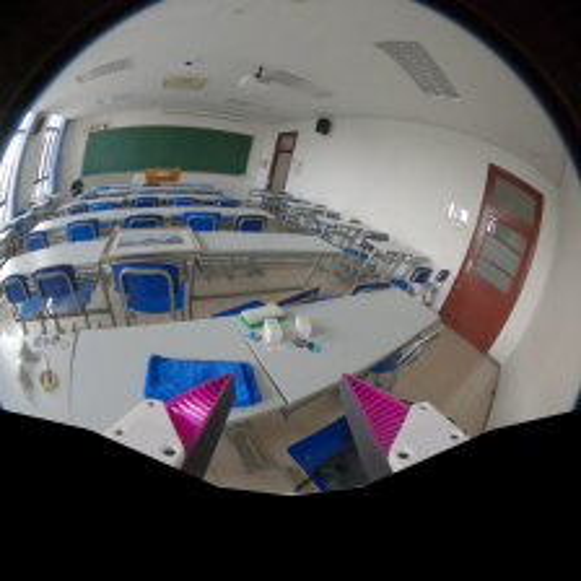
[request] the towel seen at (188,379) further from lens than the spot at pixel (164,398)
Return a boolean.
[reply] True
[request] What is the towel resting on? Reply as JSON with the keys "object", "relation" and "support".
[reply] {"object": "towel", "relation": "on", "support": "table"}
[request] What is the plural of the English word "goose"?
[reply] Geese
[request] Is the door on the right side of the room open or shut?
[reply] Shut
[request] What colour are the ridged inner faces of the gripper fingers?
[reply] The ridged inner faces of the gripper fingers are bright pink.
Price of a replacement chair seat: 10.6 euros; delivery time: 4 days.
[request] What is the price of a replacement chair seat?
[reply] 10.6 euros
